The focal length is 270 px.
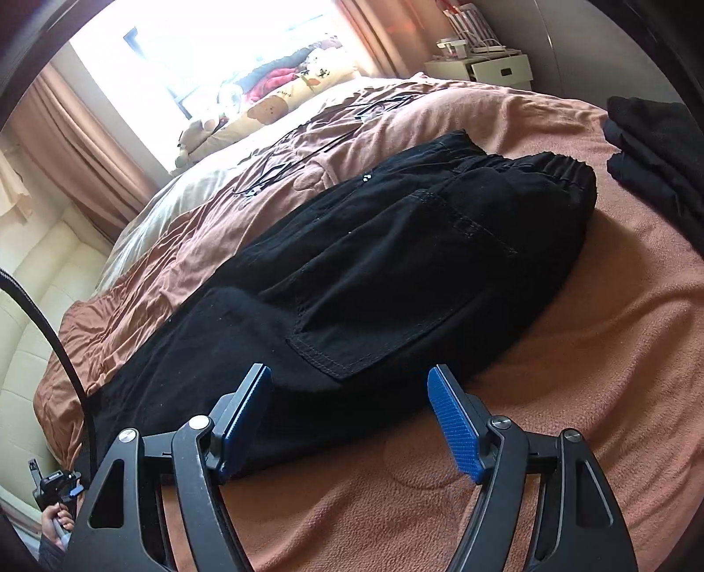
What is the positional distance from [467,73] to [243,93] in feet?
3.724

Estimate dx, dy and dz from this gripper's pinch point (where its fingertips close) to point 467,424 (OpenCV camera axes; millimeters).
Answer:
(34, 1, -58)

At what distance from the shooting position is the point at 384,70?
1.004 meters

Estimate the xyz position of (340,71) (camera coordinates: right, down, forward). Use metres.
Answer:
(-0.040, -1.161, 1.066)

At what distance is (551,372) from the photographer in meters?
0.136

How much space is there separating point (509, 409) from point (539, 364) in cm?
3.5

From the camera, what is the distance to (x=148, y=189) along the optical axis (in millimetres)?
1111

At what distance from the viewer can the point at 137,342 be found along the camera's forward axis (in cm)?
44.6

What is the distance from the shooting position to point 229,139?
118.4 cm

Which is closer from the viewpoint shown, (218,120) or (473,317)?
(473,317)

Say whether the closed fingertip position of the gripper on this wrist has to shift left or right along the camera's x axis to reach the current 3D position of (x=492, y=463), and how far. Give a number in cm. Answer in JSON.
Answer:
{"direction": "right", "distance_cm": 3.6}

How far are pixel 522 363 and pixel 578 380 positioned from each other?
0.138ft

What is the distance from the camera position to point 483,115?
29.7cm

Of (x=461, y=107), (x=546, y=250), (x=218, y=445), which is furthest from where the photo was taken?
(x=461, y=107)

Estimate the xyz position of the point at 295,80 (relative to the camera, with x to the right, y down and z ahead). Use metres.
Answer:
(-0.266, -1.112, 1.079)

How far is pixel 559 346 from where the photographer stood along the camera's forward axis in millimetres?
142

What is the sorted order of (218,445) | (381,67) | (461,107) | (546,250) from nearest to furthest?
(218,445)
(546,250)
(461,107)
(381,67)

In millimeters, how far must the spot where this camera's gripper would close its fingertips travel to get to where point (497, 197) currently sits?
134

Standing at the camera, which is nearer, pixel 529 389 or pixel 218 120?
pixel 529 389

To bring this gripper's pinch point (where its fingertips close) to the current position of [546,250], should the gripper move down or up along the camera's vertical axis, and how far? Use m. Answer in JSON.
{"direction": "up", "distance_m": 0.066}

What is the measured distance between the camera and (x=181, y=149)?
1.103 metres

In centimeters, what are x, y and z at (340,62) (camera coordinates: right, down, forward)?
(-4.0, -120.8, 104.1)

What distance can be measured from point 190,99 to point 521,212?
7.985ft

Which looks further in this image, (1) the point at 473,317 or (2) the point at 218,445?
(1) the point at 473,317

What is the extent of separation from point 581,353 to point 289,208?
1.199 feet

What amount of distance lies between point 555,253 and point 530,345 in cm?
6.2

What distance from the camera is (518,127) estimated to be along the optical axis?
0.881 ft
